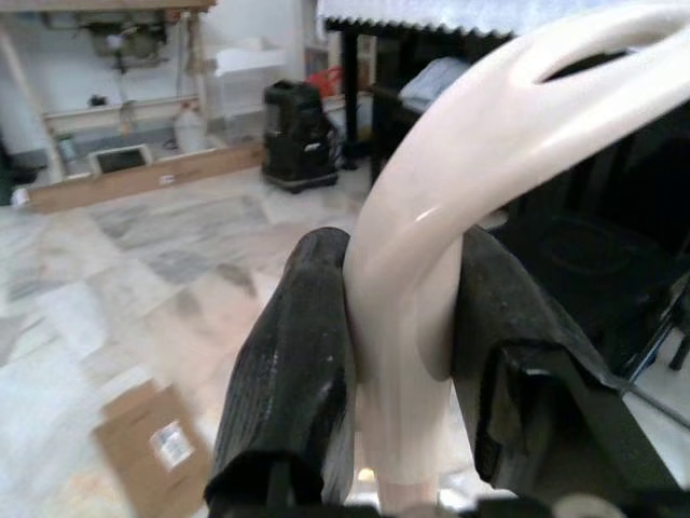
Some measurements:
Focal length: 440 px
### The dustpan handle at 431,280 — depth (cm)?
about 6.4 centimetres

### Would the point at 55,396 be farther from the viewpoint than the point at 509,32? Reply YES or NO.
NO

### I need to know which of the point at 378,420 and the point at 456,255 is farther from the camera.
the point at 378,420

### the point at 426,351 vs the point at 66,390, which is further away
the point at 66,390

